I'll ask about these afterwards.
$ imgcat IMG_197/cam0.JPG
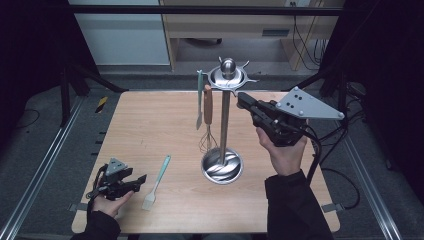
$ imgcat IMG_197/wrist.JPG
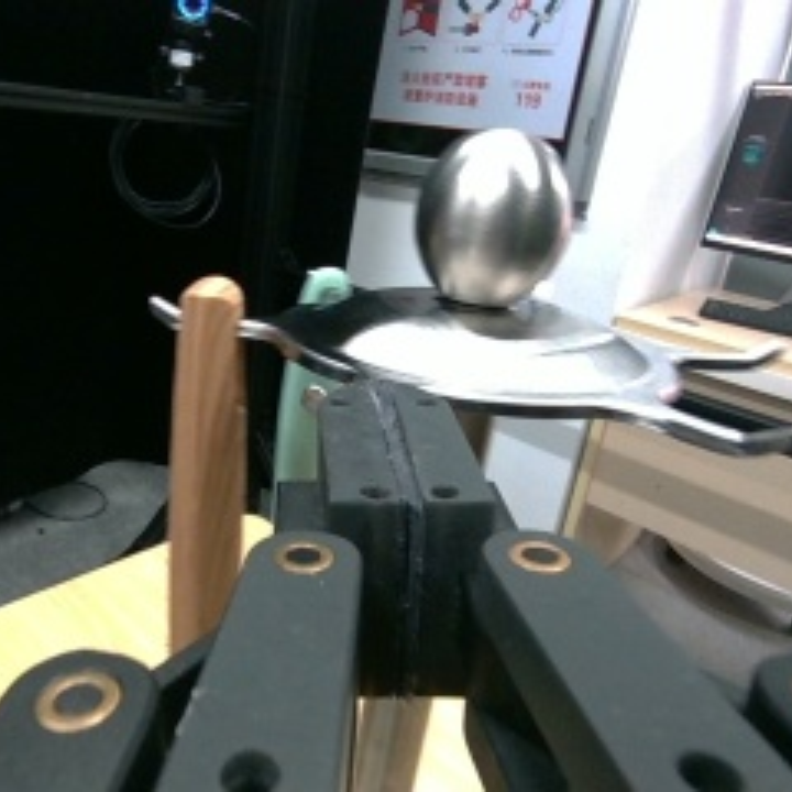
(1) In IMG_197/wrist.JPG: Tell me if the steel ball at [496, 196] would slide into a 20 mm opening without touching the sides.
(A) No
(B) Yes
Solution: A
